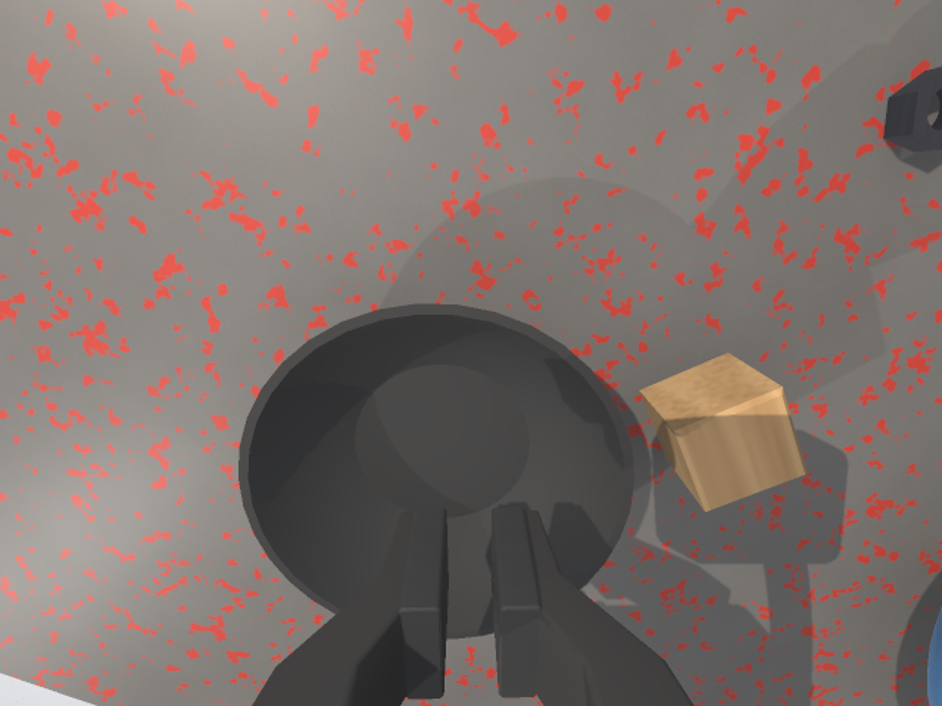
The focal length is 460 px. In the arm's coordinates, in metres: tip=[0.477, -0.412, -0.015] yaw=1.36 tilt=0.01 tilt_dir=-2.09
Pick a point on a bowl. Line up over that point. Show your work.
Bowl: at (429, 444)
Going straight down, the gripper lands at: (469, 446)
Offset right in the picture ≈ -0.016 m
Offset up in the picture ≈ 0.002 m
Picture right, in the arm's axes = (cos(yaw), sin(yaw)) = (cos(1.36), sin(1.36)) = (0.209, 0.978)
Picture up, in the arm's axes = (-sin(yaw), cos(yaw)) = (-0.978, 0.209)
Move = offset right × picture right + offset up × picture up = -0.016 × (0.209, 0.978) + 0.002 × (-0.978, 0.209) = (-0.005, -0.015) m
New position = tip + move = (0.477, -0.412) + (-0.005, -0.015) = (0.472, -0.427) m
Length of the move = √((-0.005)² + (-0.015)²) = 0.016 m
Lined up already (within 0.02 m)? 0.016 < 0.02, so yes
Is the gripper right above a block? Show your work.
Block: at (724, 430)
Going straight down, the gripper lands at: (469, 446)
Offset right in the picture ≈ 0.076 m
Offset up in the picture ≈ 0.022 m
Picture right, in the arm's axes = (cos(yaw), sin(yaw)) = (cos(1.36), sin(1.36)) = (0.209, 0.978)
Picture up, in the arm's axes = (-sin(yaw), cos(yaw)) = (-0.978, 0.209)
Move = offset right × picture right + offset up × picture up = 0.076 × (0.209, 0.978) + 0.022 × (-0.978, 0.209) = (-0.006, 0.079) m
New position = tip + move = (0.477, -0.412) + (-0.006, 0.079) = (0.471, -0.333) m
Length of the move = √((-0.006)² + 0.079²) = 0.079 m
Lined up (within 0.02 m)? 0.079 ≥ 0.02, so no
